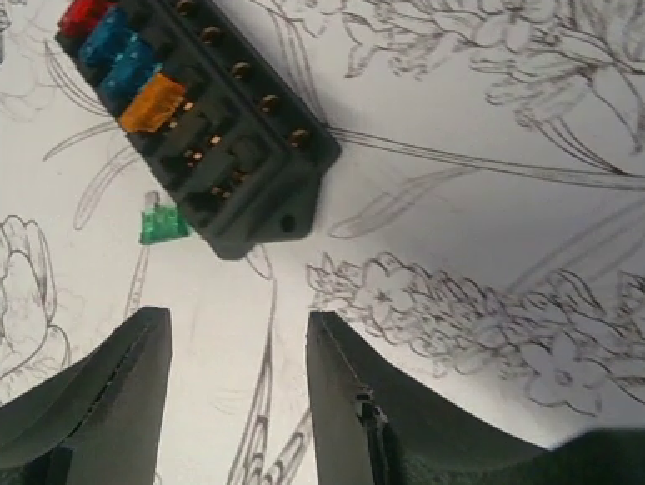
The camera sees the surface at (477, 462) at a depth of 2.7 inches.
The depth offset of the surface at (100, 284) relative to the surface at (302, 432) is 1.4 inches.
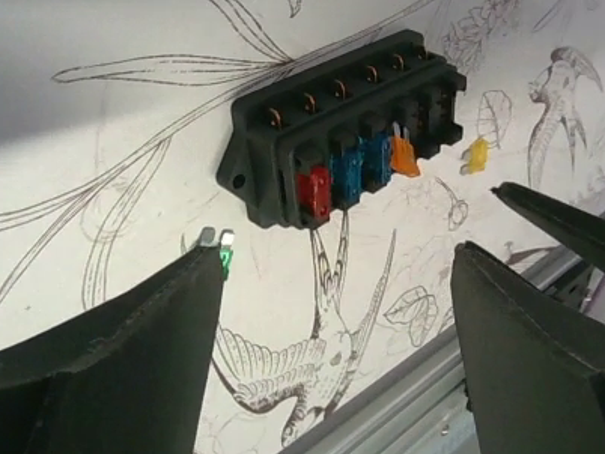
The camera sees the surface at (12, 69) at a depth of 5.9 inches.
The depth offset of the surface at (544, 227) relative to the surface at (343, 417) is -6.1 inches.
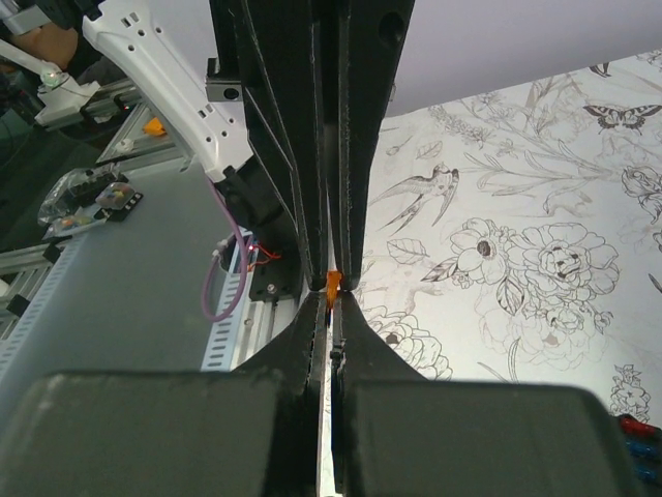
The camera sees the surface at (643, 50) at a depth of 24.4 inches.
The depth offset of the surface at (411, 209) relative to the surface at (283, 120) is 17.0 inches.
